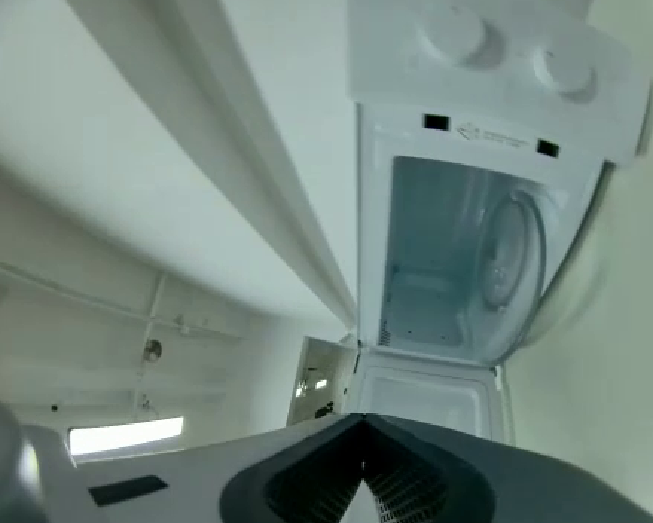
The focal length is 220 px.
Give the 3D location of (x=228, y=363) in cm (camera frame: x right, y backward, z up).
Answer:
(-155.1, -316.1, -148.3)

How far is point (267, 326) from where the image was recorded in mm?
3272

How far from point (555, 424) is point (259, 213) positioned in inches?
36.77

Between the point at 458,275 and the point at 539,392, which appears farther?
the point at 458,275

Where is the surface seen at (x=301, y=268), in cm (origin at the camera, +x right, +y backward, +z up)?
(-13.8, -124.5, -3.5)

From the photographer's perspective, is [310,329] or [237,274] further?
[310,329]

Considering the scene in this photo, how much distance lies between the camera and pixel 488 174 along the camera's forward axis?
0.350 meters

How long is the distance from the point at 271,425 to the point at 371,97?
11.498ft

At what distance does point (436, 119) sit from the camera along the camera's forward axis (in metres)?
0.165

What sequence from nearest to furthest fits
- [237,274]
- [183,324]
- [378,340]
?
1. [378,340]
2. [237,274]
3. [183,324]

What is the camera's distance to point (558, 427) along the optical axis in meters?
0.119

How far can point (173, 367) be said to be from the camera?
2.248 metres

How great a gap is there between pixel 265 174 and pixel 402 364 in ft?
2.409

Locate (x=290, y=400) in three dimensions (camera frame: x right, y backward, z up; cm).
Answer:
(-55.0, -271.4, -185.2)

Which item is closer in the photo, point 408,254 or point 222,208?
point 408,254

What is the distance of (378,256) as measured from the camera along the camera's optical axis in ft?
0.851

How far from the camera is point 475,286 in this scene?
15.32 inches

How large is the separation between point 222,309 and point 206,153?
264.4 centimetres

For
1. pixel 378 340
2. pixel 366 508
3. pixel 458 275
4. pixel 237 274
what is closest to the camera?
pixel 366 508

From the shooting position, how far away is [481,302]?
34.5cm

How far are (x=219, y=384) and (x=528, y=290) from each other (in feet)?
12.392

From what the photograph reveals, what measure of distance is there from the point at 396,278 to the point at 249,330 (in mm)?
3258

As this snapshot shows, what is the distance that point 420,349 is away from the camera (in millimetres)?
330
